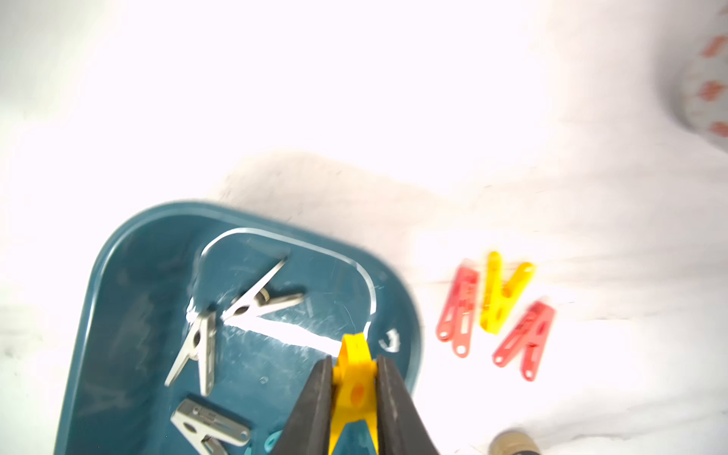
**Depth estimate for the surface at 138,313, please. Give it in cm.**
Maybe 15.5 centimetres.

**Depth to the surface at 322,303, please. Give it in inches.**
7.4 inches from the camera.

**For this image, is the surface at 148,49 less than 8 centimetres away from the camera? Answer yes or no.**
No.

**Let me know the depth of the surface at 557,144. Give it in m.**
I'd say 0.186 metres.

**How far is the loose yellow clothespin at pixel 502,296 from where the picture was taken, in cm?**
18.4 centimetres, roughly.

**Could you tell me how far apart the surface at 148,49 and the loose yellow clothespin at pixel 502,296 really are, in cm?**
Approximately 29.1 centimetres.

